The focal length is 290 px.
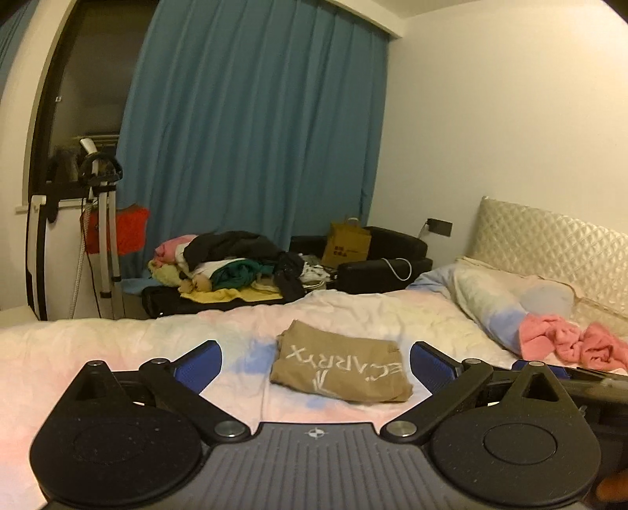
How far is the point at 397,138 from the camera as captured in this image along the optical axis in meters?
1.949

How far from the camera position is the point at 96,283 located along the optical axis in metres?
1.180

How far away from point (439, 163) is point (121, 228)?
1.828 metres

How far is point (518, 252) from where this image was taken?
1119 millimetres

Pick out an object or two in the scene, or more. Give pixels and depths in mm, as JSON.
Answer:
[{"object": "metal-framed stand", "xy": [102, 220], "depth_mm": 866}, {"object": "tan folded garment", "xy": [340, 369], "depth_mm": 510}, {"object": "quilted cream headboard", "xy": [550, 239], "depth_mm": 941}, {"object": "bed", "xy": [118, 345], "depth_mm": 493}, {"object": "blue pleated curtain", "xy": [255, 118], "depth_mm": 1557}, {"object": "pillow", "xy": [491, 310], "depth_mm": 800}]

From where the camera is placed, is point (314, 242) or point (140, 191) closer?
point (140, 191)

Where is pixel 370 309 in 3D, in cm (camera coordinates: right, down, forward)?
(15.2, 9.8, 82.7)

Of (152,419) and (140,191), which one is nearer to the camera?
(152,419)

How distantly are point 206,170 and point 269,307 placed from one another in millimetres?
1099

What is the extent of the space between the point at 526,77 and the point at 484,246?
1.059 m

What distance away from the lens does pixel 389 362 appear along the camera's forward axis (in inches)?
21.16

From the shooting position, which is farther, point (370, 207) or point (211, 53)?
point (370, 207)

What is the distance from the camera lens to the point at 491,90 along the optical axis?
1.259m

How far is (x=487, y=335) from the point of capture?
30.97 inches

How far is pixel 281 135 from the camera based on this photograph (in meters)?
1.682

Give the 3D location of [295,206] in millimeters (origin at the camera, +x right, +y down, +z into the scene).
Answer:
(-141, -446, 1864)

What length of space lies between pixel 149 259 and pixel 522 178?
2081 millimetres

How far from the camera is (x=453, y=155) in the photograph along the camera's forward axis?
1.582 m
